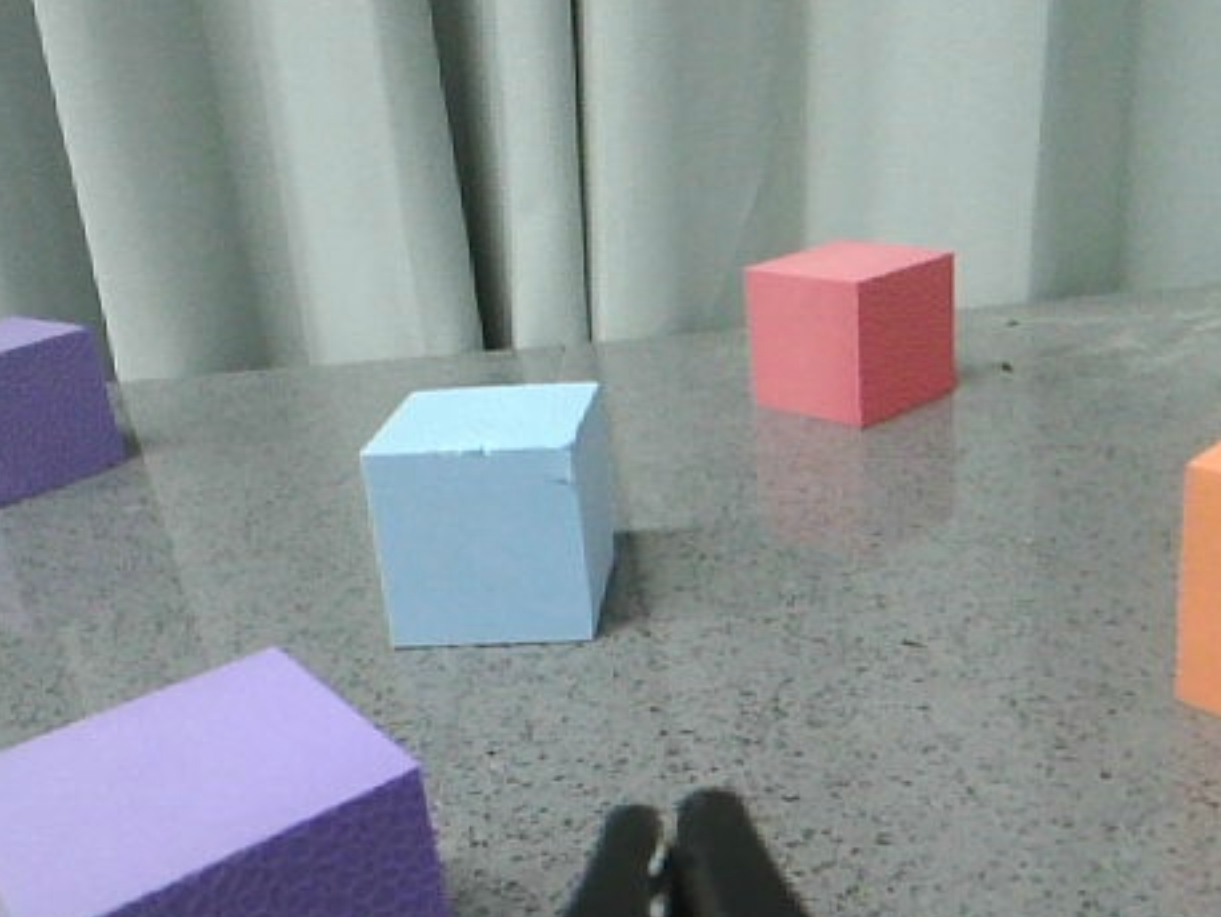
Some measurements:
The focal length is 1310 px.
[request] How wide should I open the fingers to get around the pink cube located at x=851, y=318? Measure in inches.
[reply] 3.3
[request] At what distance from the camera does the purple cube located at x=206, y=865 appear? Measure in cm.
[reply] 19.5
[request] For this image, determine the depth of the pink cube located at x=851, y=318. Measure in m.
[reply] 0.512
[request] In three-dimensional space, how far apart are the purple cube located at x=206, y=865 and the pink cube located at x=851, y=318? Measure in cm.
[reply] 37.2
